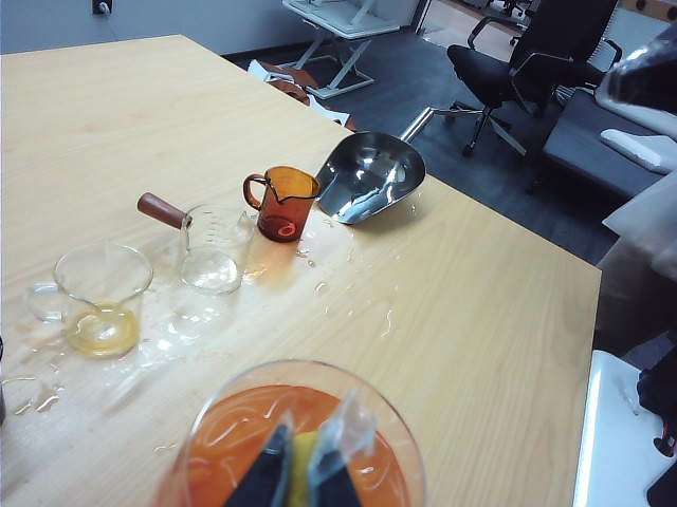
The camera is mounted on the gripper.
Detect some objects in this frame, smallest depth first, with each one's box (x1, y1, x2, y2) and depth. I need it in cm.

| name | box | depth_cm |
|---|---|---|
| clear glass cup | [28, 241, 153, 356] | 38.3 |
| clear glass cup | [179, 204, 254, 294] | 47.7 |
| amber glass pitcher | [243, 166, 321, 242] | 50.7 |
| metal scoop | [316, 115, 429, 224] | 64.5 |
| black office chair | [434, 0, 622, 156] | 265.6 |

